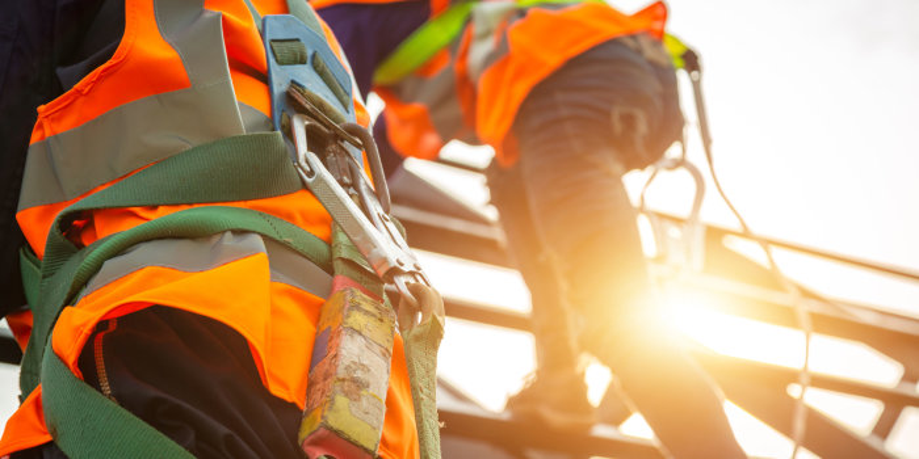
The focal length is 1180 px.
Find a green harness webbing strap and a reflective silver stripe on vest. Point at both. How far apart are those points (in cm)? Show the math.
Green harness webbing strap: at (162, 188), depth ≈ 104.4 cm
Reflective silver stripe on vest: at (212, 260), depth ≈ 99.0 cm
Offset in the image plane ≈ 8.4 cm
Depth offset = 104.4 − 99.0 = 5.4 cm
Total distance = √(offset in the image plane² + depth offset²) = √(8.4² + 5.4²) = 10.0 cm
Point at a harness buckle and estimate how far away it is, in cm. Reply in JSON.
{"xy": [359, 219], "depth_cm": 106.5}
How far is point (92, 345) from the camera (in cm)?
97.3
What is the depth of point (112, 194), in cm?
105.0
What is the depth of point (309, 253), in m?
1.077
